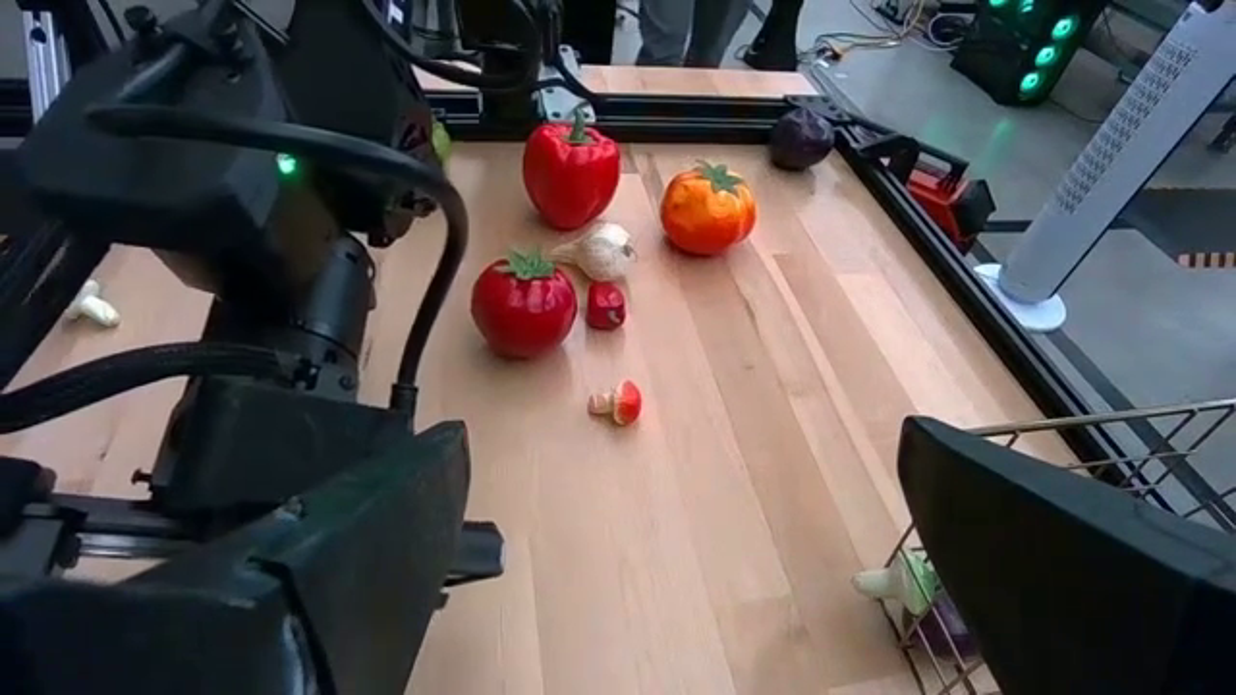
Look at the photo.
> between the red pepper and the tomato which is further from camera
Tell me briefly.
The red pepper sits farther back.
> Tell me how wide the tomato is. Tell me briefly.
6.9 centimetres wide.
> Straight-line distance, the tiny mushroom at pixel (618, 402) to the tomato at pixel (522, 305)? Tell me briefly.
Around 8.8 centimetres, point to point.
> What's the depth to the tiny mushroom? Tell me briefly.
Roughly 41.2 centimetres from the viewpoint.
